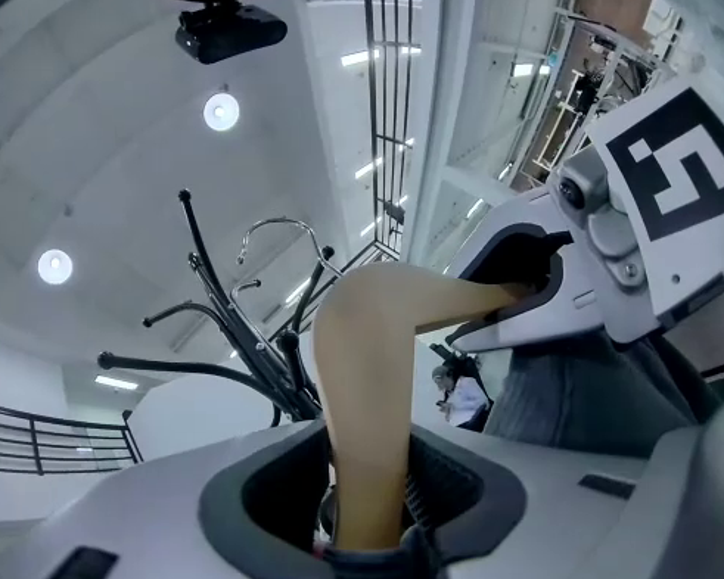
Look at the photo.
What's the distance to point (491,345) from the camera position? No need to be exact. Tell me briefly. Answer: Point (491,345) lies at roughly 0.13 m from the camera.
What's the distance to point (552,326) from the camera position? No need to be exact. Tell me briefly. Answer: Point (552,326) lies at roughly 0.10 m from the camera.
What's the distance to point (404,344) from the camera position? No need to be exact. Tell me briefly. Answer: Point (404,344) lies at roughly 0.10 m from the camera.
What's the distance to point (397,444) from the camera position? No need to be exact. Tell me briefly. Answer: Point (397,444) lies at roughly 0.08 m from the camera.
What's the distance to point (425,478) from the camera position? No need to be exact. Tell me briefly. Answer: Point (425,478) lies at roughly 0.07 m from the camera.
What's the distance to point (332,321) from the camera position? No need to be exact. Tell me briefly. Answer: Point (332,321) lies at roughly 0.10 m from the camera.
